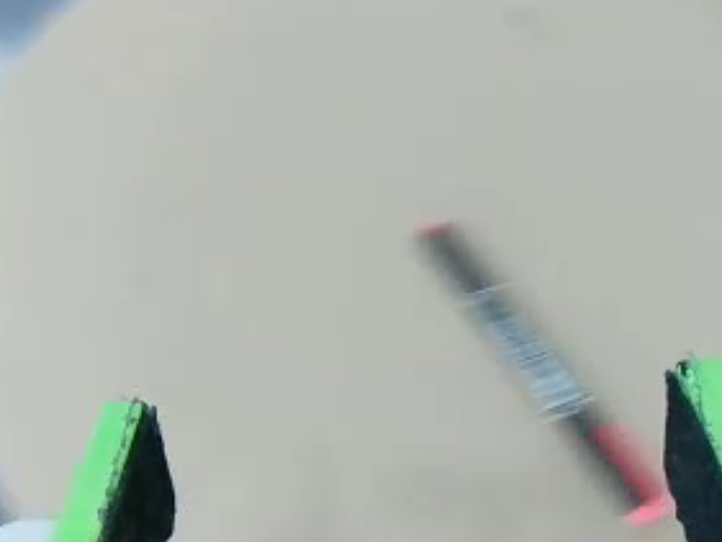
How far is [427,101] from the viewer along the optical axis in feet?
1.172

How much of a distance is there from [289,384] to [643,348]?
13.7cm

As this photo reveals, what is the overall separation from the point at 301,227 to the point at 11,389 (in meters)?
0.164

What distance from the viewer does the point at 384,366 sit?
1.157 feet

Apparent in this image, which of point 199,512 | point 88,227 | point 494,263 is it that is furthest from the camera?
point 88,227

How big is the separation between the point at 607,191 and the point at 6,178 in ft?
0.918

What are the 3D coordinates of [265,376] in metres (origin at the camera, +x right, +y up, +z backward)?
(-0.038, -0.042, -0.370)

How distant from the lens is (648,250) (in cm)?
32.2

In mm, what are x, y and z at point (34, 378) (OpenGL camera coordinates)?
(-149, -52, -409)

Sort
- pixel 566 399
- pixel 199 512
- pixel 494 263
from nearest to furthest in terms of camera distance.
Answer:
1. pixel 566 399
2. pixel 494 263
3. pixel 199 512

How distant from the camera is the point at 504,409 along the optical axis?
0.335 metres

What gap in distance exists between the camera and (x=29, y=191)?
422 mm

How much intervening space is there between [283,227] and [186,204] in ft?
0.156

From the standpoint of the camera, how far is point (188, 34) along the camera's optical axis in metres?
0.400

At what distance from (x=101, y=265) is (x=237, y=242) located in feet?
0.227

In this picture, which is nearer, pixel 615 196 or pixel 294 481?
pixel 615 196

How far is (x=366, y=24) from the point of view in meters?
0.370

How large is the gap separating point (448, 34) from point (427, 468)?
0.168m

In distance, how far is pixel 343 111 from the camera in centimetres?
37.0

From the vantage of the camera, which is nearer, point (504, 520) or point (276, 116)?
point (504, 520)

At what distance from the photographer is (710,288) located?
313 mm

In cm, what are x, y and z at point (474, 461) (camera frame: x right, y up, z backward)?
(4.1, -7.0, -33.6)

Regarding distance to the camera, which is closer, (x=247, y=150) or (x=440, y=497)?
(x=440, y=497)
